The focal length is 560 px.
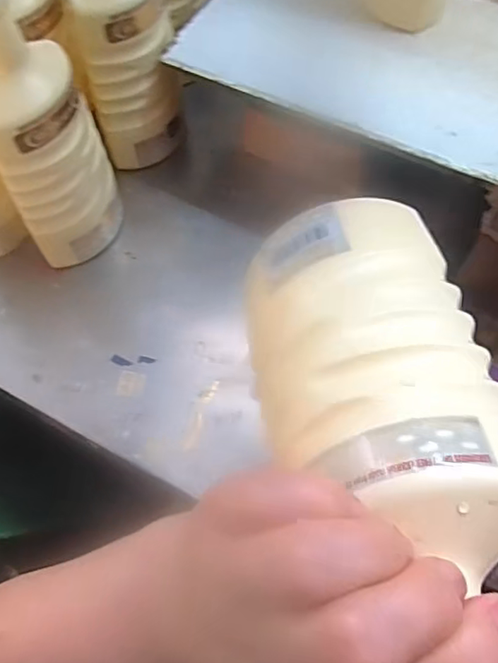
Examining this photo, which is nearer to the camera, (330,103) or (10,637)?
(10,637)

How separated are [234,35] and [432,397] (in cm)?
42.5

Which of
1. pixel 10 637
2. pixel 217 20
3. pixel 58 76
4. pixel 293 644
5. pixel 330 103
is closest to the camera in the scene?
pixel 293 644

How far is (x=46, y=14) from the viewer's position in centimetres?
46.2

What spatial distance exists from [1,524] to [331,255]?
505 millimetres

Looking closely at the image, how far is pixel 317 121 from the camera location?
0.449m

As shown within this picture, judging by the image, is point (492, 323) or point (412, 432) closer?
point (412, 432)

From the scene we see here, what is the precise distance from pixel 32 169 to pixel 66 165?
2.7 cm

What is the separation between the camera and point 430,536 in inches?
6.87

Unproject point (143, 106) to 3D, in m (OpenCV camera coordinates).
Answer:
(-0.100, -0.212, 0.518)

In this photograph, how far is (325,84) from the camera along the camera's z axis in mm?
471

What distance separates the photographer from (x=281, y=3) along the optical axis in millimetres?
524

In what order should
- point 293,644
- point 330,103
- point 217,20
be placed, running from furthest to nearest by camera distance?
point 217,20 > point 330,103 > point 293,644

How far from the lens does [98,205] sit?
50.0 cm

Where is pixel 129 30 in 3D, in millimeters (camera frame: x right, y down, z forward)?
(-100, -251, 457)

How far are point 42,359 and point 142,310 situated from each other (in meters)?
0.098

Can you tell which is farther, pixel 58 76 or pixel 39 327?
pixel 39 327

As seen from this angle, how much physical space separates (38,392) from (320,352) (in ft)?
1.058

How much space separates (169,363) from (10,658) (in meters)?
0.266

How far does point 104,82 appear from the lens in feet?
1.606

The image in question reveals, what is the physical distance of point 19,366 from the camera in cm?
48.3

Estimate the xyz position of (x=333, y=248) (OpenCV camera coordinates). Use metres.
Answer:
(0.040, -0.040, 0.266)

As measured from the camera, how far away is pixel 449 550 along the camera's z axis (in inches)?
6.89
